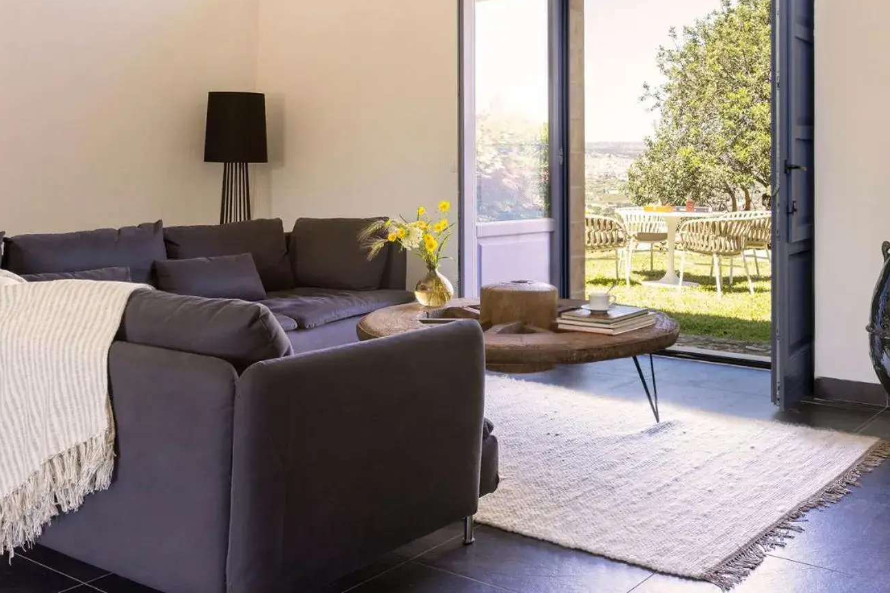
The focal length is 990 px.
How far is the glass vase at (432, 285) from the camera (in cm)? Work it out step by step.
Edge pixels: (446, 277), (421, 305)
Real size ~ 17.0 cm
Apparent size = sqrt((446 - 421)**2 + (305 - 277)**2) = 38 px
Depth = focal length * real size / apparent size = 990 * 17.0 / 38 = 442.9 cm
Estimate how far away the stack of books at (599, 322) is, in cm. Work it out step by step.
Edge pixels: (556, 319), (655, 319)
Real size ~ 39.2 cm
Apparent size = 655 - 556 = 99 px
Depth = focal length * real size / apparent size = 990 * 39.2 / 99 = 392.0 cm
